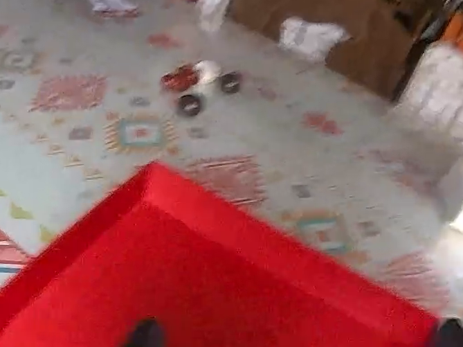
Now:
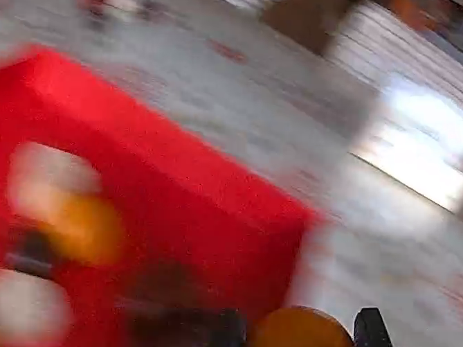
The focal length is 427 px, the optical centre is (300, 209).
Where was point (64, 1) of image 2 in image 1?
[146, 80]
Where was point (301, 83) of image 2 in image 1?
[388, 146]
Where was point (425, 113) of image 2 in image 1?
out of view
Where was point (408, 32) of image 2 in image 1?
out of view
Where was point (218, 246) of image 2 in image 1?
out of view
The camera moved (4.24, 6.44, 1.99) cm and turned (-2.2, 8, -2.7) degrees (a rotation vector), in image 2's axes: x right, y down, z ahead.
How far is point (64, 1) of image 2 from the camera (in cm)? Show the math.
Same point in image 1: (146, 80)
Lens distortion: too large to triangulate
Depth ≈ 37.4 cm
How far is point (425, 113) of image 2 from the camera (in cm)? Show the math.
Same point in image 1: out of view, so can't triangulate
Depth ≈ 45.7 cm
